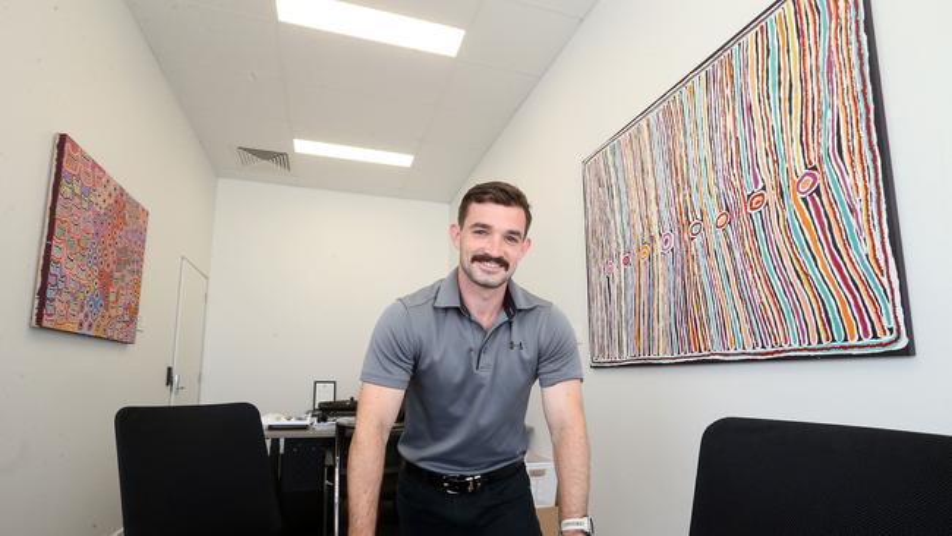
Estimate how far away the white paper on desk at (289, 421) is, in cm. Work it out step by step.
Edge pixels: (261, 421), (311, 421)
Real size ~ 26.8 cm
Size in the image = 311 - 261 = 50 px
Focal length ~ 540 px
Distance from the camera = focal length * real size / size in the image = 540 * 26.8 / 50 = 289.4 cm
